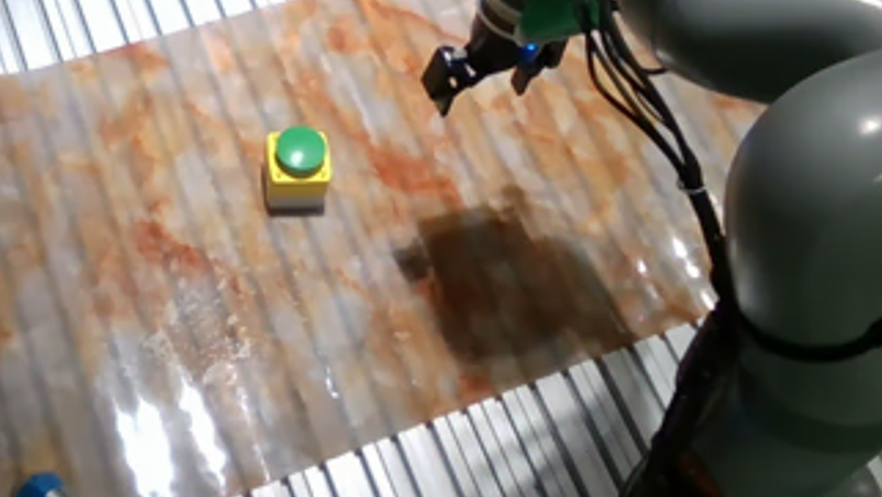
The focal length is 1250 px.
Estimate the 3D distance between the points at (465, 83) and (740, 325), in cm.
47.8
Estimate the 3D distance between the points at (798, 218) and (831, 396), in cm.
17.3
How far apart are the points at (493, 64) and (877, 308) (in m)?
0.56
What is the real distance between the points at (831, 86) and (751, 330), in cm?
18.9
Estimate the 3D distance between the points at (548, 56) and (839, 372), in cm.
58.4
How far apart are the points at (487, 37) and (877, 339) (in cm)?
52.9
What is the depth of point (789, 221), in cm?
72.1
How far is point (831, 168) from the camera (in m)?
0.70
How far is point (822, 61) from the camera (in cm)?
82.0
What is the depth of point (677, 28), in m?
0.85
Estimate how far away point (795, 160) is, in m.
0.72
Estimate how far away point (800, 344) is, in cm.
79.9
